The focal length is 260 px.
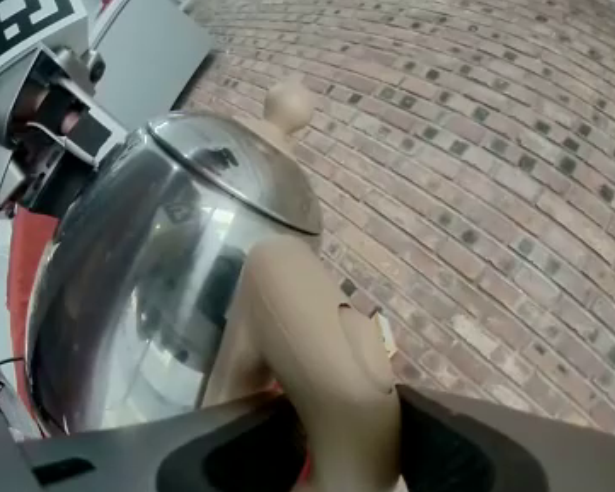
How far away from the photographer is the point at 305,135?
80.7 cm

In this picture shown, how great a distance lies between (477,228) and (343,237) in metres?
0.341

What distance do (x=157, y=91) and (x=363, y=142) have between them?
111.5 centimetres

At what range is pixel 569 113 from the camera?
410 mm

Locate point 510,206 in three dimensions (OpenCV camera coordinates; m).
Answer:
(0.455, -0.099, 0.476)

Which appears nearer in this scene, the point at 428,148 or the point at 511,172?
the point at 511,172

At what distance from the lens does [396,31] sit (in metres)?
0.697

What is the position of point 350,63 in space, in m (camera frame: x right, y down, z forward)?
(0.124, -0.614, 0.767)

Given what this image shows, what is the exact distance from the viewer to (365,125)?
2.302 feet

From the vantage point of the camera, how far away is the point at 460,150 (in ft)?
1.813

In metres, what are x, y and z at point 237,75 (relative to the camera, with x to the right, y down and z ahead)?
(-0.335, -0.777, 1.078)

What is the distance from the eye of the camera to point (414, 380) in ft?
1.733

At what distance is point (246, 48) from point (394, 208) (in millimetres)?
1118

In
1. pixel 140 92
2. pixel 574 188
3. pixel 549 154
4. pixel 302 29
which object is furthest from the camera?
pixel 140 92

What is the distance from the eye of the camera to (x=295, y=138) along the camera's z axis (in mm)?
827

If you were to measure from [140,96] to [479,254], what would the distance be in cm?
153.2

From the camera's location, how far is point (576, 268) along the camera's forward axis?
377mm

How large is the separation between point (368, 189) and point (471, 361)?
500 mm

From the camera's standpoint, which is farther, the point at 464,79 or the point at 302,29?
the point at 302,29

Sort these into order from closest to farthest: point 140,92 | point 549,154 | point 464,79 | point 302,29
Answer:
point 549,154
point 464,79
point 302,29
point 140,92

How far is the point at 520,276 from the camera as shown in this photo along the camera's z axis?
44.5 centimetres

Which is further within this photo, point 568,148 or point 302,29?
point 302,29

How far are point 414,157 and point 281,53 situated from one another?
0.766 meters
